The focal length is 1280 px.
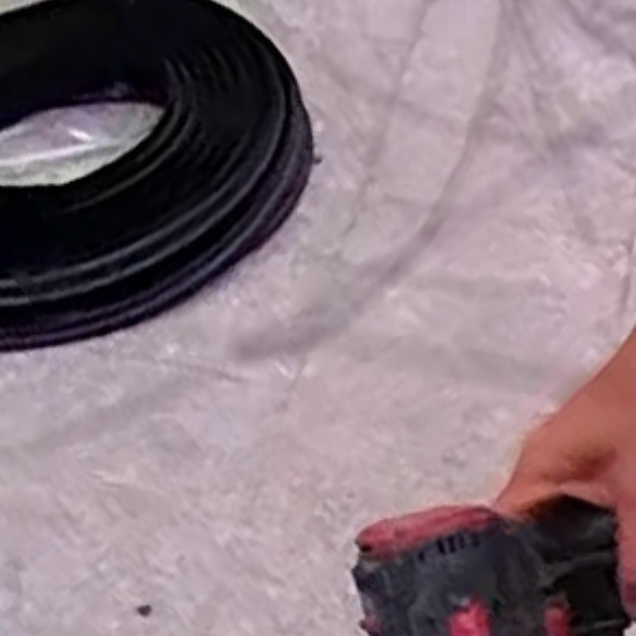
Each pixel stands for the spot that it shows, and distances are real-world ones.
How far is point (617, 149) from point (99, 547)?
2.711 feet

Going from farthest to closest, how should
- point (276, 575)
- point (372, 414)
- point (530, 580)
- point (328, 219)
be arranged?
point (328, 219), point (372, 414), point (276, 575), point (530, 580)

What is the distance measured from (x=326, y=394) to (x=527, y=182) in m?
0.427

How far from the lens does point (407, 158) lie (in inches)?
61.28

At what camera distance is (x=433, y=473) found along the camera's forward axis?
1211mm

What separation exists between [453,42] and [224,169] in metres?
0.442

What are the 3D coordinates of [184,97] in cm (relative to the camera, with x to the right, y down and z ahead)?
(-15.7, -25.4, 152.8)

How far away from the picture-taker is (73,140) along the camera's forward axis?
153.7 cm

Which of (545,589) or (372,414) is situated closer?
(545,589)

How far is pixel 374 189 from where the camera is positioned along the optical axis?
1.505 meters

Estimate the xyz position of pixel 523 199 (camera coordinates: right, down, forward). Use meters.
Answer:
(0.229, -0.129, 1.504)

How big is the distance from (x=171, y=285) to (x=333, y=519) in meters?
0.331

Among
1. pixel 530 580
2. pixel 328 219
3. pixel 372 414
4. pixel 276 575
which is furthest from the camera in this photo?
pixel 328 219

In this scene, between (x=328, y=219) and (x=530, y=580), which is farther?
(x=328, y=219)

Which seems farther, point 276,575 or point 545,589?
point 276,575

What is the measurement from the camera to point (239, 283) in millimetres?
1373

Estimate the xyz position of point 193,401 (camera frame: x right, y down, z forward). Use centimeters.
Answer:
(-11.9, 7.9, 121.9)

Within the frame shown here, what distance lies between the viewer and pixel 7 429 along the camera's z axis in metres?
1.206

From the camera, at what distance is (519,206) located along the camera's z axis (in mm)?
1491

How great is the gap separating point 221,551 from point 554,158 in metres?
0.707

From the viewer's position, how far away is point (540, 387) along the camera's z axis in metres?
1.296

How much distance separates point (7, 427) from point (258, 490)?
0.253 m

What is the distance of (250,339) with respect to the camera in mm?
1303
